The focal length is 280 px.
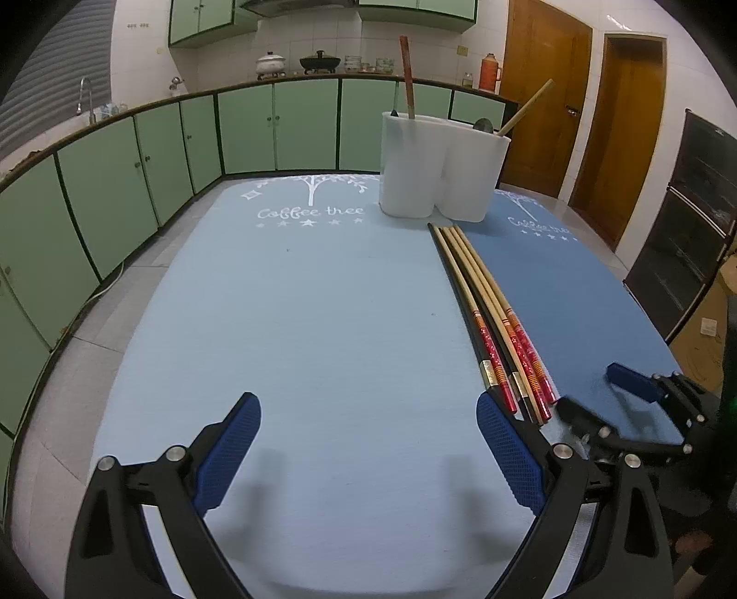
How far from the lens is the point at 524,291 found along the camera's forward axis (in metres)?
0.244

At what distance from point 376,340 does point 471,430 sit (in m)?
0.086

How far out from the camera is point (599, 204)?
182.2cm

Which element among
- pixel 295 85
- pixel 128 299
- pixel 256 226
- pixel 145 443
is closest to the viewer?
pixel 145 443

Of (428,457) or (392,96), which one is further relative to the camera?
(392,96)

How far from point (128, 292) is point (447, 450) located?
4.535 ft

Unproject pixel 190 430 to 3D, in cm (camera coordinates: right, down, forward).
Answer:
(-10.5, 6.9, 13.3)

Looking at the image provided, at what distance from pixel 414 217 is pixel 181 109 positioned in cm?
182.0

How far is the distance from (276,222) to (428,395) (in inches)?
9.90

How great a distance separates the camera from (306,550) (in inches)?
3.79

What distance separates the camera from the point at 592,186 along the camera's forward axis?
191.4 cm

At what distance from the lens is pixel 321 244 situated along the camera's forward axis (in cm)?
27.1

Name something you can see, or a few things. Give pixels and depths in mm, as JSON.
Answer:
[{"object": "light blue mat", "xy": [300, 322], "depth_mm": 199}]

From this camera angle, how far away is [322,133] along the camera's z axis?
164.7 cm

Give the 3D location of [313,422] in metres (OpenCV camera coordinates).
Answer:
(-0.030, 0.061, 0.147)

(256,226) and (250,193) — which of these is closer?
(256,226)

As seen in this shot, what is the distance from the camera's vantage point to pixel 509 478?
7.4cm

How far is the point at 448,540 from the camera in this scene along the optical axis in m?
0.102
